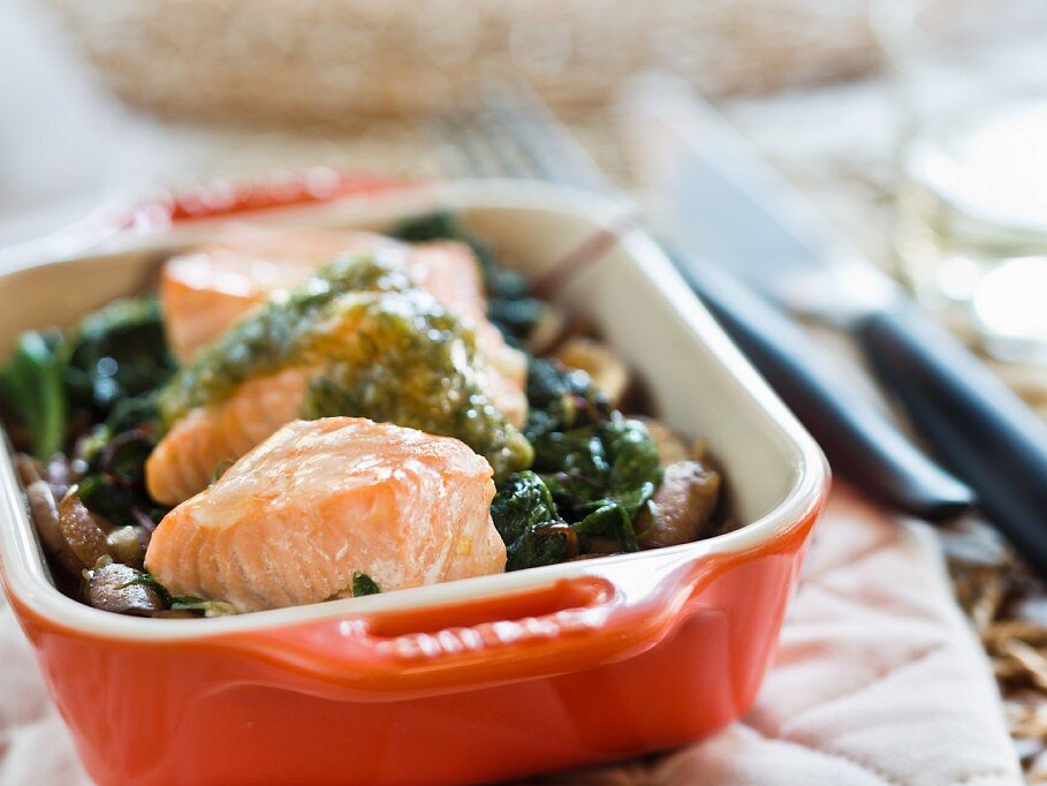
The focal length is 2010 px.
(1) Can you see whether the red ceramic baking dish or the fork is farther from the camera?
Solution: the fork
